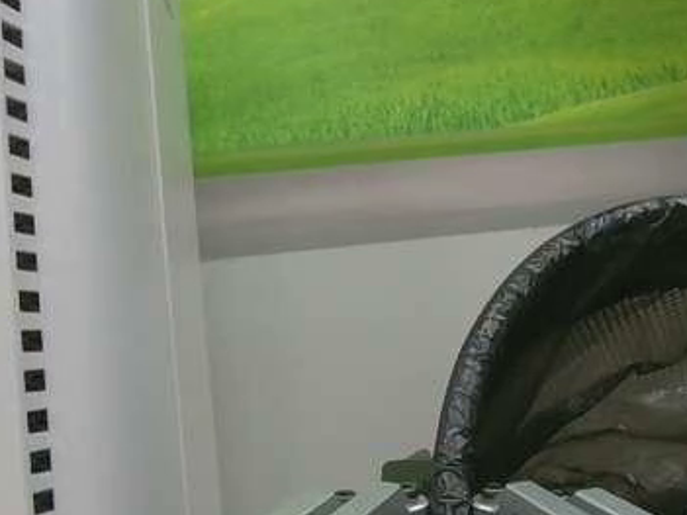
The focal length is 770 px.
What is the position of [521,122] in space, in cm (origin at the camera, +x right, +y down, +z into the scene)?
(18.8, -14.1, 80.6)

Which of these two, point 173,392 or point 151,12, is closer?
point 173,392

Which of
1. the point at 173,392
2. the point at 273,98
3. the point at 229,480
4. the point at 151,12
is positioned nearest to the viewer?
the point at 173,392

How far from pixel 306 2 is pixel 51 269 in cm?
60.0

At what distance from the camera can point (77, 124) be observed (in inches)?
11.66

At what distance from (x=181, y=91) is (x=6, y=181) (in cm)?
28.7

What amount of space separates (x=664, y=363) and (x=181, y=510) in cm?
22.7

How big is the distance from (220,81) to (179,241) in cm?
38.1

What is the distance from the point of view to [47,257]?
284 mm

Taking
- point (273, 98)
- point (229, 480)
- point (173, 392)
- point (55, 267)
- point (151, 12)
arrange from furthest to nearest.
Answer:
1. point (273, 98)
2. point (229, 480)
3. point (151, 12)
4. point (173, 392)
5. point (55, 267)

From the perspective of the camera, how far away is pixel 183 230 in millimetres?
486

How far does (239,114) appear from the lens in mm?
797

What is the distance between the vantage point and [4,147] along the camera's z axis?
281 millimetres

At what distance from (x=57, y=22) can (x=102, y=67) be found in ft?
0.079

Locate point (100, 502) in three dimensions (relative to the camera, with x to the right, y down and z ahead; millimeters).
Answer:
(-84, 86, 273)

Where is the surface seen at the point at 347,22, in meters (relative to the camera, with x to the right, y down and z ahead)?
(0.006, -0.242, 0.815)

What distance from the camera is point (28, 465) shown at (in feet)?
0.871

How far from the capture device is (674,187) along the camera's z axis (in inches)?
31.05

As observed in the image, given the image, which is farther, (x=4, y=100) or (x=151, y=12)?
(x=151, y=12)

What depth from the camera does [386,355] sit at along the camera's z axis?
766 millimetres

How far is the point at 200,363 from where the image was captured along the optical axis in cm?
50.7

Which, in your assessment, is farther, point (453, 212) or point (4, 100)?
point (453, 212)
